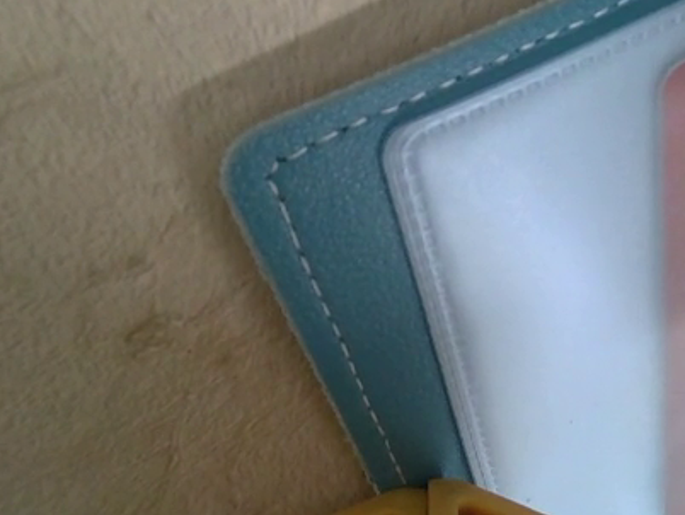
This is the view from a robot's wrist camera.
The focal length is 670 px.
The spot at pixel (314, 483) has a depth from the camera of 8.5 cm.
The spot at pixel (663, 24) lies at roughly 6.6 cm from the camera.
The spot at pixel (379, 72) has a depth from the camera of 6.5 cm.
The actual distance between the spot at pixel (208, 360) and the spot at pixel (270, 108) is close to 2.7 cm.
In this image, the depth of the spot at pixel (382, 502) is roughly 8.3 cm.
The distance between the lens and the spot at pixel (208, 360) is 7.1 cm.
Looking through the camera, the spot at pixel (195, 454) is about 7.5 cm away.
